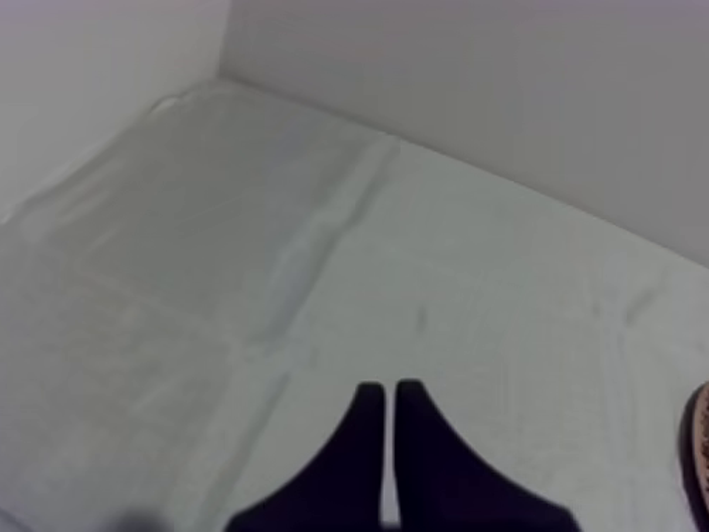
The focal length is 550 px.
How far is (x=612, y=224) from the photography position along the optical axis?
22.77 inches

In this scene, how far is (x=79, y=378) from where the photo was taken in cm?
30.6

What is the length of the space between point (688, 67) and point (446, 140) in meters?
0.286

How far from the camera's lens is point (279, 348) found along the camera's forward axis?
355 mm

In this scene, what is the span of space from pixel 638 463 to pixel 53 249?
464 mm

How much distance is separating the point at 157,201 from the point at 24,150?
0.130m

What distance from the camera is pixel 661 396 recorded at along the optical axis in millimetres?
383

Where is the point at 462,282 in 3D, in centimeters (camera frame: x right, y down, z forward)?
(8.8, 1.3, 44.3)

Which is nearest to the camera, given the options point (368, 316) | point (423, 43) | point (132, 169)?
point (368, 316)

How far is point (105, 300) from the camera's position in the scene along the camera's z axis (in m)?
0.356

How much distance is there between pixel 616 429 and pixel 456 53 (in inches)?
16.03

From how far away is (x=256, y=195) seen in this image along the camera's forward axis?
47.8cm

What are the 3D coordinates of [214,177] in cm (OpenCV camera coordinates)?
(-12.9, -8.1, 48.9)

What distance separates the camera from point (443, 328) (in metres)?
0.397

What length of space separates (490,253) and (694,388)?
223 millimetres

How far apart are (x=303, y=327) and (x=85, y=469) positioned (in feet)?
0.574

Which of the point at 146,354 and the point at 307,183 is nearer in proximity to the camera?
the point at 146,354

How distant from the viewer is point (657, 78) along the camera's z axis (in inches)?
19.10

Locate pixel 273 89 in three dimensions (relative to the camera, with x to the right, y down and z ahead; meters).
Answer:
(-0.098, -0.213, 0.634)

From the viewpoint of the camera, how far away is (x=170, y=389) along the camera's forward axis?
31.5 cm

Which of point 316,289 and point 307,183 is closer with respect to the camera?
point 316,289

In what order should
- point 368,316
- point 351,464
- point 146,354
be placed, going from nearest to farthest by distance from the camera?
point 351,464, point 146,354, point 368,316

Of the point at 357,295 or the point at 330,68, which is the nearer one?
the point at 357,295
